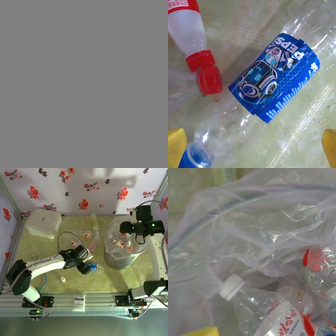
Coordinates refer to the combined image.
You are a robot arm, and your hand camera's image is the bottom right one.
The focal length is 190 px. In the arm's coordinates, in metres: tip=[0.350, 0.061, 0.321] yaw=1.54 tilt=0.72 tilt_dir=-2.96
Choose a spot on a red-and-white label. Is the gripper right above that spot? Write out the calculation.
Red-and-white label: at (279, 330)
Spot straight below the gripper: (296, 321)
Gap right in the image: about -0.018 m
Gap up in the image: about -0.009 m
Image right, in the arm's axes = (cos(yaw), sin(yaw)) = (cos(1.54), sin(1.54)) = (0.031, 1.000)
Image up, in the arm's axes = (-sin(yaw), cos(yaw)) = (-1.000, 0.031)
Move = gap right * image right + gap up * image up = -0.018 * (0.031, 1.000) + (-0.009) * (-1.000, 0.031) = (0.008, -0.018) m
New position = tip + move = (0.350, 0.061) + (0.008, -0.018) = (0.358, 0.043) m
Length of the move = sqrt(0.008^2 + (-0.018)^2) = 0.01970 m
Lined up (within 0.02 m)? 0.01970 < 0.02, so yes
